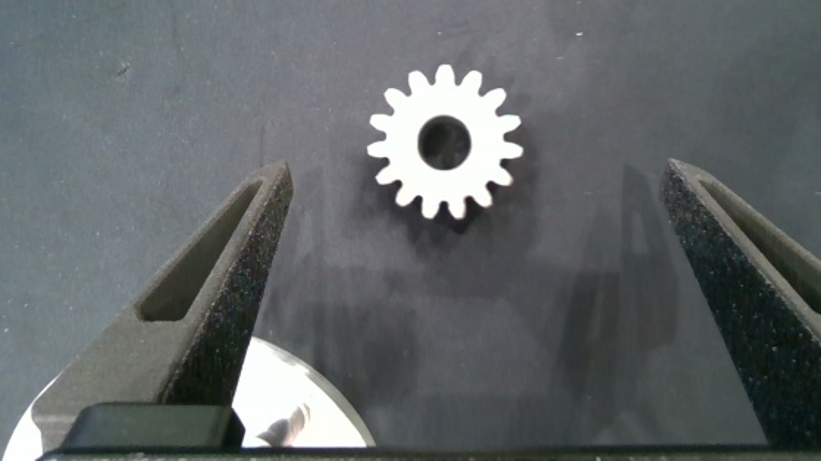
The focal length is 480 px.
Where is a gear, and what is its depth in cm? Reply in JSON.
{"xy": [441, 102], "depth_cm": 12.9}
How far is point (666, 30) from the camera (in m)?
0.149
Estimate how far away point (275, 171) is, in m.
0.116
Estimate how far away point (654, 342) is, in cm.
15.7
